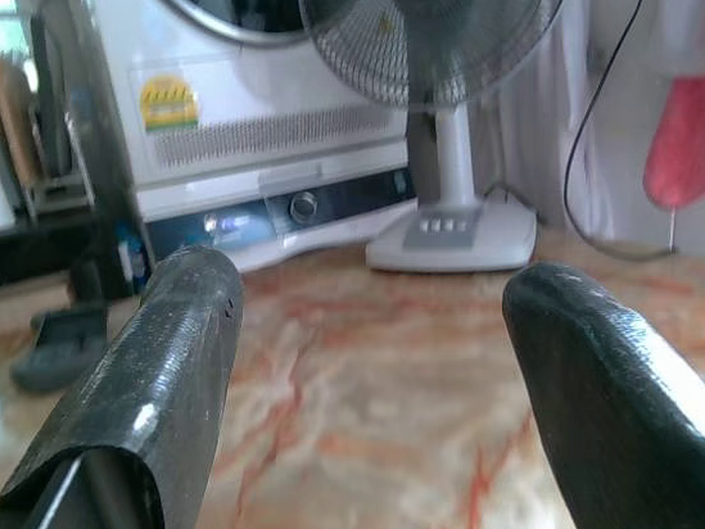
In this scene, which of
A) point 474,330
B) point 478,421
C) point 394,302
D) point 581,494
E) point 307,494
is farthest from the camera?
point 394,302

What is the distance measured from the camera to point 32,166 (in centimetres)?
93.0

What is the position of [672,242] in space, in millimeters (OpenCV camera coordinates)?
(431, -31, 712)

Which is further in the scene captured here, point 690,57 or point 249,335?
point 690,57

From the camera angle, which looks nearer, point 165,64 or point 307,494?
point 307,494

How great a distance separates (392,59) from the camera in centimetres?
68.1

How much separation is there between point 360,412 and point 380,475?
2.77 inches

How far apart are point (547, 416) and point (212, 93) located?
0.832 metres

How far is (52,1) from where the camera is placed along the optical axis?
35.72 inches

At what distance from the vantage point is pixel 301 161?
91.4cm

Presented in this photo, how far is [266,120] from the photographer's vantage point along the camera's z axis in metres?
0.870

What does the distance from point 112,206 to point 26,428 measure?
21.94 inches

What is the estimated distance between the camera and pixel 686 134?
651 mm

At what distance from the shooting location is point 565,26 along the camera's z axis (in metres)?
0.736

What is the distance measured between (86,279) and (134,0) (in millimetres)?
448

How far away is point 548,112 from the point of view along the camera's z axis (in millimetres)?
812

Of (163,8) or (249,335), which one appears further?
(163,8)

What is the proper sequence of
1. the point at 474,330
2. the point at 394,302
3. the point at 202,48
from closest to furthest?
the point at 474,330 → the point at 394,302 → the point at 202,48

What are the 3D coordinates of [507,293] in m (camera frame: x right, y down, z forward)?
(0.031, 0.006, 0.107)

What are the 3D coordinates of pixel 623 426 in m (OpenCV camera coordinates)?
(0.033, 0.020, 0.064)

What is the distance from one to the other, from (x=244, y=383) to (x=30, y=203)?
71.2 centimetres

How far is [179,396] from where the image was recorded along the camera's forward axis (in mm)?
63

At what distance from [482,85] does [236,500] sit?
55.5 centimetres
